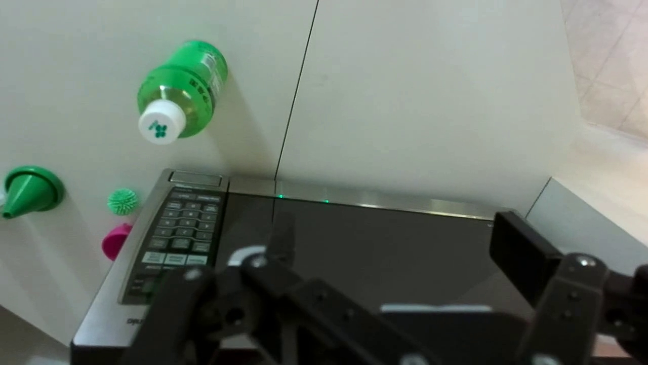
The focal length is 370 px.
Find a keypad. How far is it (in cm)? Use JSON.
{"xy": [185, 223], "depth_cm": 40.8}
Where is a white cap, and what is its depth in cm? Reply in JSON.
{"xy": [162, 121], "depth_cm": 28.6}
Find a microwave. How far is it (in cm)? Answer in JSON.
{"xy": [365, 241], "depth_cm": 46.5}
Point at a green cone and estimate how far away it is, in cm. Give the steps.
Position in the image: (31, 191)
Opposite edges: (24, 166), (34, 211)
Size in pixels = √((34 - 24)² + (211 - 166)²) = 46 px
Actual size ≈ 6.3 cm
Depth = focal length × actual size / size in pixels = 370 × 6.3 / 46 = 50.7 cm
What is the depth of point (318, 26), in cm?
45.8
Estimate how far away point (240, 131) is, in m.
0.51
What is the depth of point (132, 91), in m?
0.47
